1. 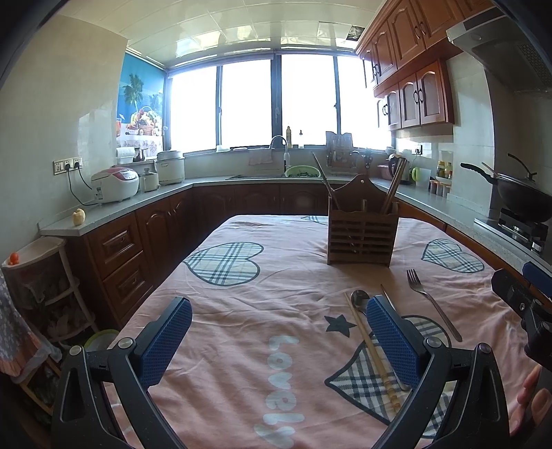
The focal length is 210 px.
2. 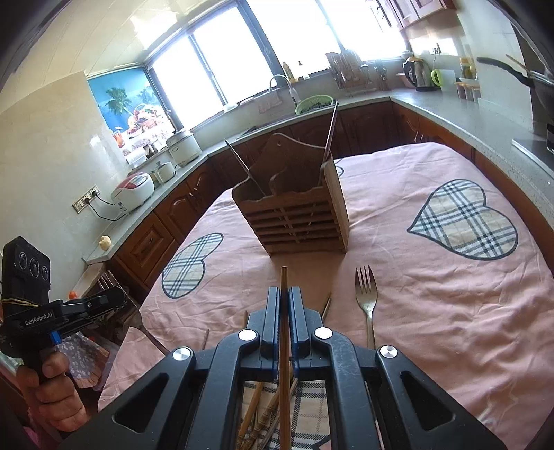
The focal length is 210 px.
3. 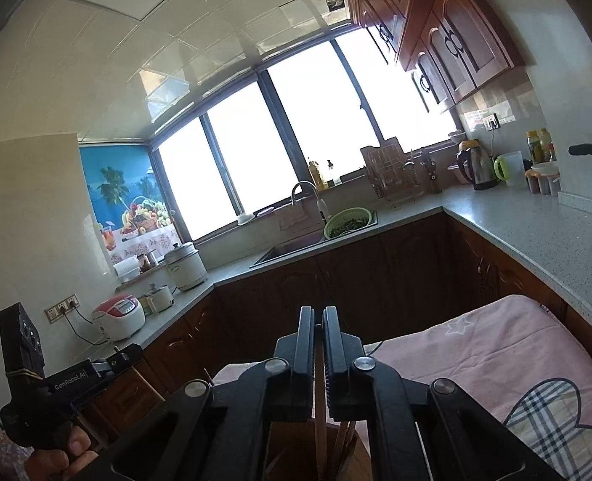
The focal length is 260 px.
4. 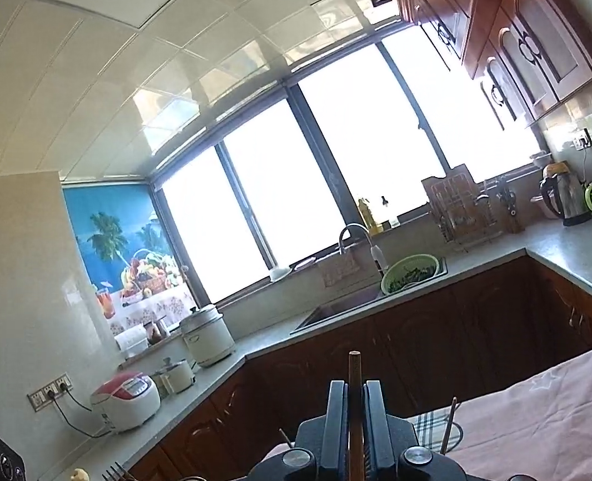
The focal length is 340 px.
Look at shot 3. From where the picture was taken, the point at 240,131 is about 74.4 in away.
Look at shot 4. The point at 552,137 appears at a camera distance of 53.3 in.
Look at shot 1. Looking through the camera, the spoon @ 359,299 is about 11.4 in away.
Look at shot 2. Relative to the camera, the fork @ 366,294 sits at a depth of 9.2 in.
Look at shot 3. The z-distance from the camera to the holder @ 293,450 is 7.3 in.
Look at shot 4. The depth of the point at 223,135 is 87.5 in.
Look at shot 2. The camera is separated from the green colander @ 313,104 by 51.7 in.
